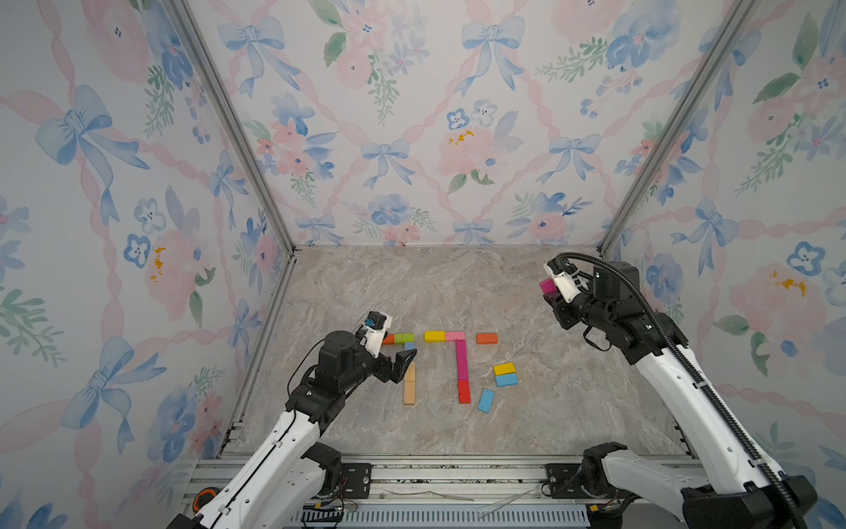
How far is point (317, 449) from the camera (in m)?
0.68
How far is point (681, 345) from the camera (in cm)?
48.2
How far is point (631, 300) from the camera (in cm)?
54.2
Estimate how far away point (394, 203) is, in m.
1.13
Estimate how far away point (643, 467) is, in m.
0.57
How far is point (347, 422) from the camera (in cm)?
84.4
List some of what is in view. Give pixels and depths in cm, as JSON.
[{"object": "yellow block", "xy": [430, 336], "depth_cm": 98.7}, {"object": "blue block", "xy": [502, 381], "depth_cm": 91.2}, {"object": "magenta block", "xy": [461, 351], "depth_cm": 97.0}, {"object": "pink block", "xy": [450, 336], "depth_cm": 99.1}, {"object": "red block", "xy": [465, 395], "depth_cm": 88.6}, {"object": "magenta block", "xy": [462, 364], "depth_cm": 94.4}]
